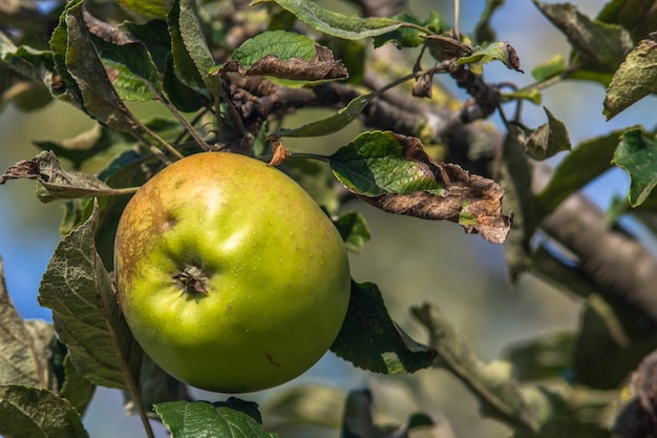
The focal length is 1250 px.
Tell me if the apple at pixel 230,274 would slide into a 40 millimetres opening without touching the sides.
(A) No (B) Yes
(A)
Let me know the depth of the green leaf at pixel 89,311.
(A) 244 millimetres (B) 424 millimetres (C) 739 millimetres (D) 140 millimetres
(B)
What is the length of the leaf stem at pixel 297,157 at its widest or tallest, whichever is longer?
24 millimetres
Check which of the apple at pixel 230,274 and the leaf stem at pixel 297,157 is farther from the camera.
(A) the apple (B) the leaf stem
(B)
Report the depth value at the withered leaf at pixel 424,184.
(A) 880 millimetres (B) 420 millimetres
(B)
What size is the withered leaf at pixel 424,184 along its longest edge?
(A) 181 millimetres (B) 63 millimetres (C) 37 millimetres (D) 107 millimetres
(B)
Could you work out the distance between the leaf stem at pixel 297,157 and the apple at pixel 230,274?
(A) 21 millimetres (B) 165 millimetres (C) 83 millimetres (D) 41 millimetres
(C)
